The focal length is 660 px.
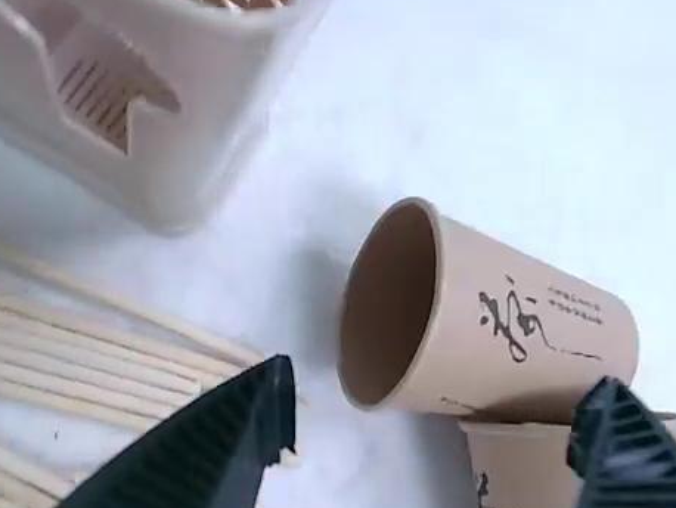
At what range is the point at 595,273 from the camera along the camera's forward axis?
0.979 ft

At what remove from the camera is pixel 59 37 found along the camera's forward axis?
266mm

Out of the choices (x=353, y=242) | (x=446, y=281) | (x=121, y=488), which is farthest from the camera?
(x=353, y=242)

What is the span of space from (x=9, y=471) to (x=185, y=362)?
63 millimetres

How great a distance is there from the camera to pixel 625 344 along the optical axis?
22.1 cm

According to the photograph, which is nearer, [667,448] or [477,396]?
[667,448]

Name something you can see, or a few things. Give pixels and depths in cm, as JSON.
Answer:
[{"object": "cup", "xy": [489, 319], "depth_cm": 19.6}]

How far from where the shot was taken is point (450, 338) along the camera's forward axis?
189 mm

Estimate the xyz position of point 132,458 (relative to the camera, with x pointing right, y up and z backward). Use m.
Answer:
(-0.031, -0.031, -0.099)

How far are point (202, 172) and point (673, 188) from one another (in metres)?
0.236

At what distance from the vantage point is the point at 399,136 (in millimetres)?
291

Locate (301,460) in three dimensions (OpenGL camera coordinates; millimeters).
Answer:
(-13, -74, -239)

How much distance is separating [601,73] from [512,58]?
0.048 m

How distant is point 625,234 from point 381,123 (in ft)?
0.406

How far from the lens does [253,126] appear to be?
27.0cm

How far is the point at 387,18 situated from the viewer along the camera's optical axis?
0.312 meters

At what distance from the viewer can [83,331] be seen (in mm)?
224

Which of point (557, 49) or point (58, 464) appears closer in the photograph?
point (58, 464)
